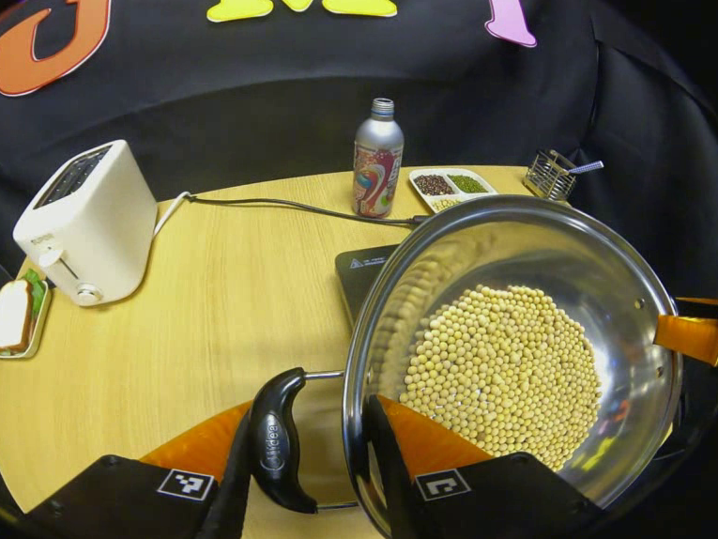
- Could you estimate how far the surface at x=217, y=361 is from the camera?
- Depth: 261 mm.
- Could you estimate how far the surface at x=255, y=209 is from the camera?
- Depth: 419 mm.
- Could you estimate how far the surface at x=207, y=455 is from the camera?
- Depth: 73 mm.
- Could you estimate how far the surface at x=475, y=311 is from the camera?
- Depth: 202 mm.
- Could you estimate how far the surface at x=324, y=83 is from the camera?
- Depth: 438 mm.
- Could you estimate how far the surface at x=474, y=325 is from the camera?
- Depth: 195 mm.
